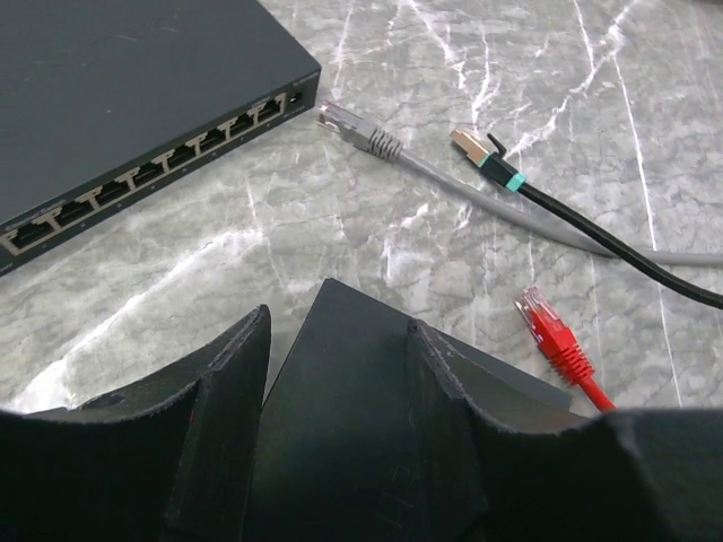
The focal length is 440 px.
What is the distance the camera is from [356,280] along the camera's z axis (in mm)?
185

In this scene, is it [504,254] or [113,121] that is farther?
[504,254]

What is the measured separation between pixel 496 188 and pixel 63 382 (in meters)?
0.201

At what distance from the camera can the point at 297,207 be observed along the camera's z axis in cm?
19.2

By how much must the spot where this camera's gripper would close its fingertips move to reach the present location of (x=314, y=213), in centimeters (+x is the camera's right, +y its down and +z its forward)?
(-1.4, -4.4, 4.3)

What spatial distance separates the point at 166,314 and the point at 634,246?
0.228 m

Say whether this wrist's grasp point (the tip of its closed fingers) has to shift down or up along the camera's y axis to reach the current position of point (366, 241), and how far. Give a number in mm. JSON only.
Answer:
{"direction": "up", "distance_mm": 32}

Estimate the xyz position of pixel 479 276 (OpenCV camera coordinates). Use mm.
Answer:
(54, 1, 201)

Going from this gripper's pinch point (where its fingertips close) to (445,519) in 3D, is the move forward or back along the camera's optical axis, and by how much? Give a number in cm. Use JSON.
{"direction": "back", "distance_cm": 5.7}

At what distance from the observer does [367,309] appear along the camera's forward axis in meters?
0.157

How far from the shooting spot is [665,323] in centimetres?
21.6

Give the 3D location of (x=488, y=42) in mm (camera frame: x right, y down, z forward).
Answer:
(78, -141, 266)

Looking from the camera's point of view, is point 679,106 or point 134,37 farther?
point 679,106

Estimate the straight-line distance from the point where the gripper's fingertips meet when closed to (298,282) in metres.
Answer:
0.038

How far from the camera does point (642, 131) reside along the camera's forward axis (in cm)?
26.9

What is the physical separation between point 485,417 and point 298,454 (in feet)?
0.271

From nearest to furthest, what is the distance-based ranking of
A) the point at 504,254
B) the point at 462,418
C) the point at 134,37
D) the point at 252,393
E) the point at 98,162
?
the point at 462,418 < the point at 252,393 < the point at 98,162 < the point at 134,37 < the point at 504,254

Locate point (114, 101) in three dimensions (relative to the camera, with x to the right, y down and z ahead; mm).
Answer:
(-91, -64, 162)

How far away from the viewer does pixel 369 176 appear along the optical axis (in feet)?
0.679

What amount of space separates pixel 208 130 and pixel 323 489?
0.135m

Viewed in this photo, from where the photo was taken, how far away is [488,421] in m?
0.064

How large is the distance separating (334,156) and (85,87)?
0.101m

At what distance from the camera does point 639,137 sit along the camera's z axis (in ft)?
0.874

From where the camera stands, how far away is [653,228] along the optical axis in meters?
0.239

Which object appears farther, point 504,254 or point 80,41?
point 504,254

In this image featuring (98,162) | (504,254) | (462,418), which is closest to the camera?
(462,418)

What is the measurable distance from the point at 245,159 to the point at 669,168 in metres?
0.245
